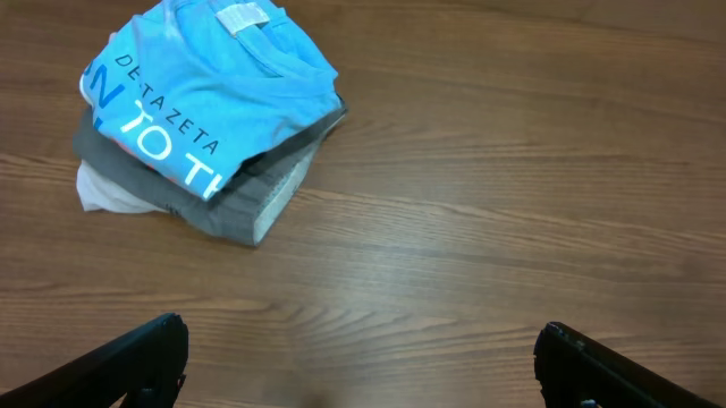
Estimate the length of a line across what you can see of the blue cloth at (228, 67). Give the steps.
Actual size ≈ 22.0 cm
Edges: (119, 143), (293, 22)
Apparent size = √((293 − 119)² + (143 − 22)²) = 212 px
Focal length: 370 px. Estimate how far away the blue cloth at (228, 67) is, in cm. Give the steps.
Distance from the camera = focal length × actual size ÷ apparent size = 370 × 22.0 ÷ 212 = 38.4 cm
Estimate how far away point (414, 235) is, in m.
0.529
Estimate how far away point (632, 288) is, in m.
0.542
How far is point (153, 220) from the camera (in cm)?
49.7
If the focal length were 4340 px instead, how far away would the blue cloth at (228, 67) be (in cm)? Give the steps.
Distance from the camera = focal length × actual size ÷ apparent size = 4340 × 22.0 ÷ 212 = 450.4 cm
